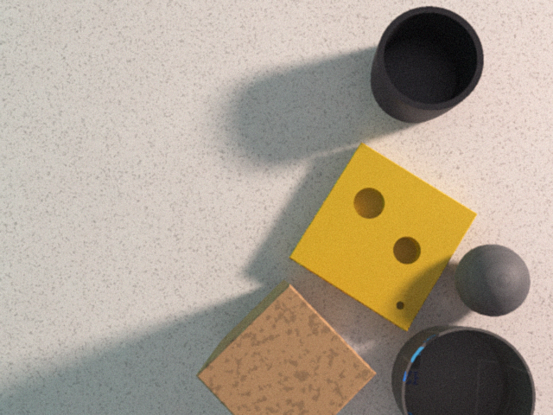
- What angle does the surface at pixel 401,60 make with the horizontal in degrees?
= 0
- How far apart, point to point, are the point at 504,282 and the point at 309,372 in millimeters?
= 145
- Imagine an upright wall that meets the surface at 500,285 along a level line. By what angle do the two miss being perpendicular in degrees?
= 9
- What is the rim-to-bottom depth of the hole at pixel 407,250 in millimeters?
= 11
